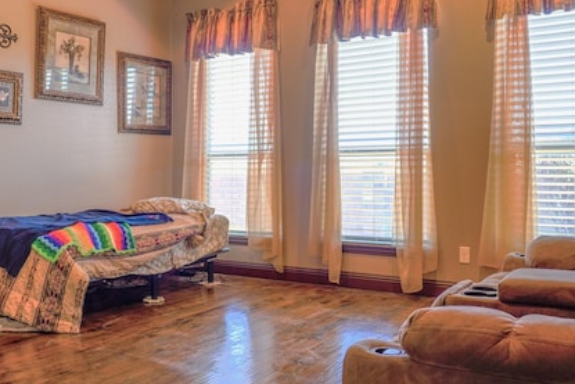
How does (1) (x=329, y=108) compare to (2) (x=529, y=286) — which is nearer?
(2) (x=529, y=286)

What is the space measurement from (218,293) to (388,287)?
1409mm

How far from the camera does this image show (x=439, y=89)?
438cm

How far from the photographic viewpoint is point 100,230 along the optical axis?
3.76 metres

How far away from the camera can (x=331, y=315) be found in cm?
394

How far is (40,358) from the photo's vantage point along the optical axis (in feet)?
9.74

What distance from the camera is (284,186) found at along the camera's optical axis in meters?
5.11

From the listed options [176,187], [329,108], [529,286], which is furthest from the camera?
[176,187]

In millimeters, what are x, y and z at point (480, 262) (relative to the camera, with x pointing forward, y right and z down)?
(4207, 1425, 518)

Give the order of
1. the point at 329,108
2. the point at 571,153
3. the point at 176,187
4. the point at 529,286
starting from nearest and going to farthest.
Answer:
the point at 529,286 < the point at 571,153 < the point at 329,108 < the point at 176,187

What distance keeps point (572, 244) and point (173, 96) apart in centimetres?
410

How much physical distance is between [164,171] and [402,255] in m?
2.67

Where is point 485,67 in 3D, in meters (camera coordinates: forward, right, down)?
(4.21, 1.50, -0.95)

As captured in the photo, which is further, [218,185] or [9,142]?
[218,185]

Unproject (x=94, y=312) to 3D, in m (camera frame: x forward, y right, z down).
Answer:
(3.92, -1.37, 0.85)

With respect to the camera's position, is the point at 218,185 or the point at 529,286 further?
the point at 218,185

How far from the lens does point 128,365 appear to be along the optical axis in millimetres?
2888

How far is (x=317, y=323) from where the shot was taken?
372cm

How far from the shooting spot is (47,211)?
15.2 feet

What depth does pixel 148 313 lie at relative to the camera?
391 cm

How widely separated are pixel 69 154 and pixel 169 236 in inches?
53.1

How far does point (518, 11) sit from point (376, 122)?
1354 mm

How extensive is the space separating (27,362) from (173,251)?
1.59 metres
